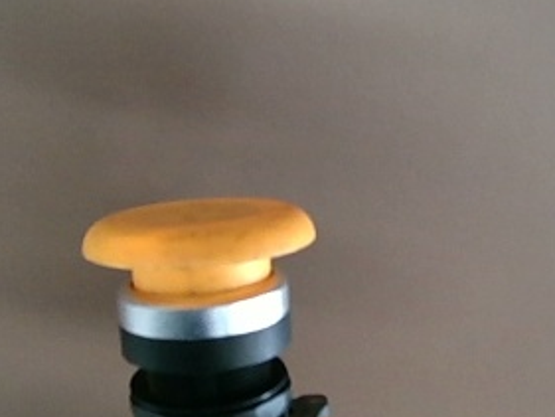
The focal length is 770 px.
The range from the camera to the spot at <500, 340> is 332 mm.
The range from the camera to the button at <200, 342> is 126 mm.
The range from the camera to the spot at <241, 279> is 131 mm.
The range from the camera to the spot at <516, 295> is 324 mm.
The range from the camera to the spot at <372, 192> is 300 mm.
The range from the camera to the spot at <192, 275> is 128 mm.
